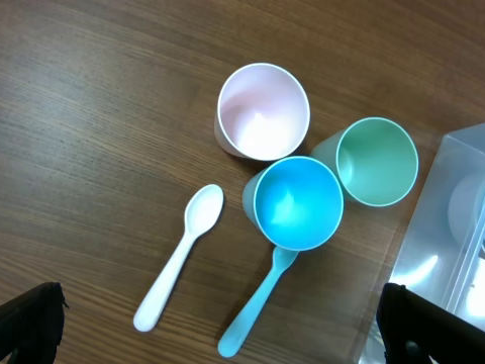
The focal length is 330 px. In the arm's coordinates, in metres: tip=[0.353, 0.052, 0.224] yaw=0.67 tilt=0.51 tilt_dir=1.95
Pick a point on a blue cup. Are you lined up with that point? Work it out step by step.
Blue cup: pixel (293, 197)
Where the gripper would land: (184, 224)
Gap right in the image ≈ 0.110 m
Gap up in the image ≈ 0.028 m
Image right, in the arm's axes = (cos(yaw), sin(yaw)) = (cos(0.67), sin(0.67)) = (0.784, 0.621)
Image up, in the arm's axes = (-sin(yaw), cos(yaw)) = (-0.621, 0.784)
Move = gap right * image right + gap up * image up = 0.110 * (0.784, 0.621) + 0.028 * (-0.621, 0.784) = (0.069, 0.090) m
Target = tip + move = (0.353, 0.052) + (0.069, 0.090) = (0.422, 0.142) m
Length of the move = sqrt(0.069^2 + 0.090^2) = 0.113 m
Lined up (within 0.02 m)? 0.113 >= 0.02, so no
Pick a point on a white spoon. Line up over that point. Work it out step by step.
White spoon: pixel (205, 203)
Where the gripper would land: (184, 224)
Gap right in the image ≈ 0.020 m
Gap up in the image ≈ 0.021 m
Image right, in the arm's axes = (cos(yaw), sin(yaw)) = (cos(0.67), sin(0.67)) = (0.784, 0.621)
Image up, in the arm's axes = (-sin(yaw), cos(yaw)) = (-0.621, 0.784)
Move = gap right * image right + gap up * image up = 0.020 * (0.784, 0.621) + 0.021 * (-0.621, 0.784) = (0.003, 0.029) m
Target = tip + move = (0.353, 0.052) + (0.003, 0.029) = (0.356, 0.081) m
Length of the move = sqrt(0.003^2 + 0.029^2) = 0.029 m
Lined up before moving (within 0.02 m)? 0.029 >= 0.02, so no
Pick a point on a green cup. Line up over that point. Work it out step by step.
Green cup: pixel (369, 153)
Where the gripper would land: (184, 224)
Gap right in the image ≈ 0.184 m
Gap up in the image ≈ 0.074 m
Image right, in the arm's axes = (cos(yaw), sin(yaw)) = (cos(0.67), sin(0.67)) = (0.784, 0.621)
Image up, in the arm's axes = (-sin(yaw), cos(yaw)) = (-0.621, 0.784)
Move = gap right * image right + gap up * image up = 0.184 * (0.784, 0.621) + 0.074 * (-0.621, 0.784) = (0.098, 0.172) m
Target = tip + move = (0.353, 0.052) + (0.098, 0.172) = (0.451, 0.224) m
Length of the move = sqrt(0.098^2 + 0.172^2) = 0.198 m
Lined up before moving (within 0.02 m)? 0.198 >= 0.02, so no
